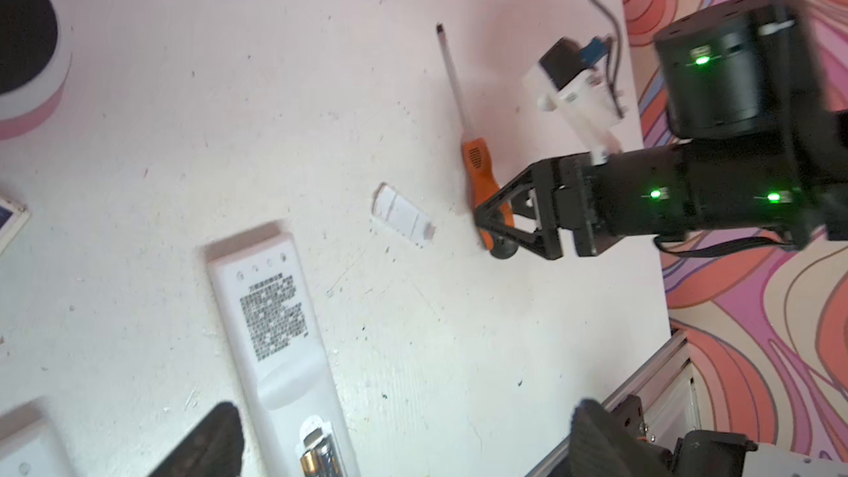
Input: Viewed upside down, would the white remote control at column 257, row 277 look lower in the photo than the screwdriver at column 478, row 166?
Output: no
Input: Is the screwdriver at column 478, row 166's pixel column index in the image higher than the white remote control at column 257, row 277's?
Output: yes
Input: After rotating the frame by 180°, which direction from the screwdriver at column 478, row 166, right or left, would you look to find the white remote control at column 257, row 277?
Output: right
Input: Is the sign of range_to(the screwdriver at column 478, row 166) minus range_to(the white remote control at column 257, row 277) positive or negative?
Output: positive
